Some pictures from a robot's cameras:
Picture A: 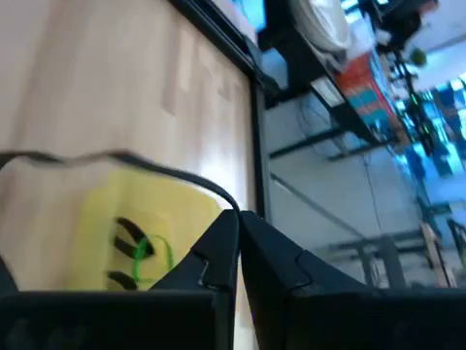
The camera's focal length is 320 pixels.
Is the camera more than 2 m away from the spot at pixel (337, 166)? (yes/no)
Yes.
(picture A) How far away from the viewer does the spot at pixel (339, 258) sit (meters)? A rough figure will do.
Approx. 3.1 m.
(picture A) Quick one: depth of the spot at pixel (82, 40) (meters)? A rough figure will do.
Approx. 0.3 m.
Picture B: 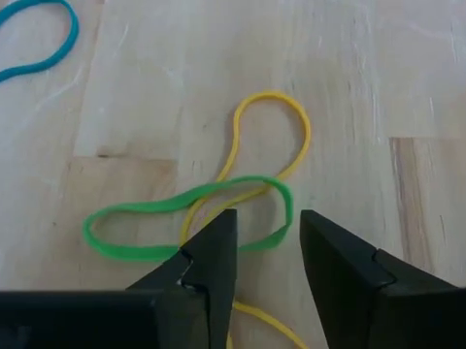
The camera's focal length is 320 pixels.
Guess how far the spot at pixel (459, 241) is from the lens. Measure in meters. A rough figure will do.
Approx. 0.1 m.
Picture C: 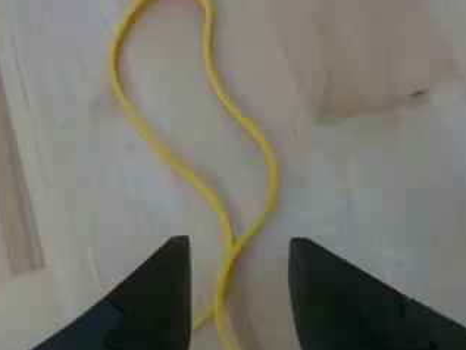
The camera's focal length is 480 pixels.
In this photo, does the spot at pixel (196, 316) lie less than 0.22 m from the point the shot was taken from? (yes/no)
Yes.
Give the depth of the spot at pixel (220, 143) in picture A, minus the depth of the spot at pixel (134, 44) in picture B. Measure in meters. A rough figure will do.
0.3 m.
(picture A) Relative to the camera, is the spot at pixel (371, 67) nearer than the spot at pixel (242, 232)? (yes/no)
No.
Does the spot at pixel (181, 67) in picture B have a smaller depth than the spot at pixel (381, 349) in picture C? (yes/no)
No.
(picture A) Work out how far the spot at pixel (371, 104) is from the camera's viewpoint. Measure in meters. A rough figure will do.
Approx. 1.5 m.
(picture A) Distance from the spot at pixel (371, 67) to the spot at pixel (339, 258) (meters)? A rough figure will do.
Approx. 2.2 m.
